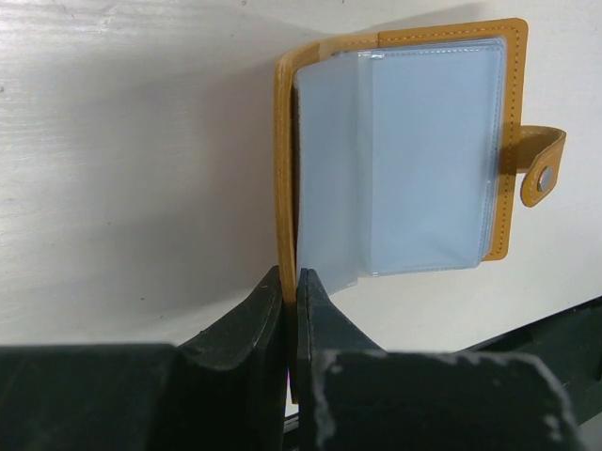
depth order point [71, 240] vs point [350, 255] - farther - Point [350, 255]
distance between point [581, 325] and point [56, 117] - 37.3 cm
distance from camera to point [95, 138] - 13.3 cm
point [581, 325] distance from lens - 31.7 cm
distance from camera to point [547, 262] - 26.6 cm
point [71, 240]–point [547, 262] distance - 27.4 cm
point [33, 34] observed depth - 11.7 cm
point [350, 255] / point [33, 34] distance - 13.9 cm
